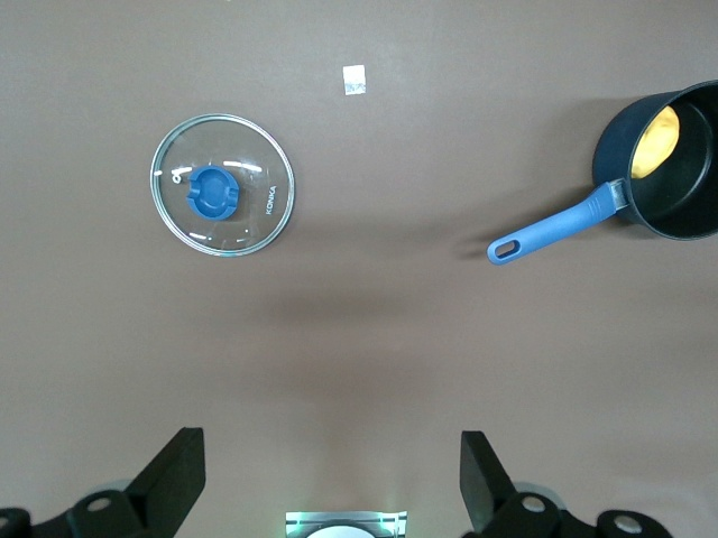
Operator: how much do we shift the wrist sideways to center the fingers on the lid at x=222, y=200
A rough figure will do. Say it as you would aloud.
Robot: Left by six inches
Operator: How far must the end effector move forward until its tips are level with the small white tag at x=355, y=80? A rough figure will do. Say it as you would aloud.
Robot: Fourteen inches
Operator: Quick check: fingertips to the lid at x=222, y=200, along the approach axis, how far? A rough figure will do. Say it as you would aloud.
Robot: Thirteen inches
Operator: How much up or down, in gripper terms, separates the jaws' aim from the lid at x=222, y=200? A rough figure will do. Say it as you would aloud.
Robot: Up by five inches
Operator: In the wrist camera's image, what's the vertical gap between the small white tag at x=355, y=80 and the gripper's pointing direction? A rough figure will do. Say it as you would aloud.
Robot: Up by ten inches
